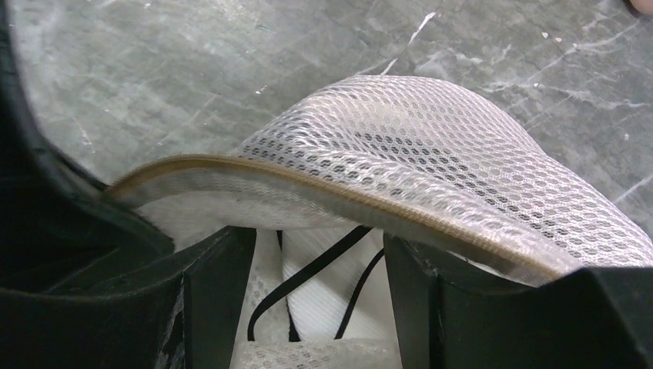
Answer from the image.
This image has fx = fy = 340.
<question>Could you estimate how far the surface at (131, 74) is from the camera? Use a full sentence.</question>
<answer>The camera sees the surface at (131, 74) at a depth of 17.9 centimetres.</answer>
<question>What is the distance between the camera and the surface at (413, 229)? Use a full sentence.</question>
<answer>The camera is separated from the surface at (413, 229) by 9.6 centimetres.</answer>
<question>What is the distance between the camera and the surface at (464, 270)? Use a full sentence.</question>
<answer>The surface at (464, 270) is at a depth of 8.4 centimetres.</answer>
<question>Along the viewing direction, how far away is the surface at (411, 237)? Use a full sentence.</question>
<answer>The z-distance from the camera to the surface at (411, 237) is 10.0 centimetres.</answer>
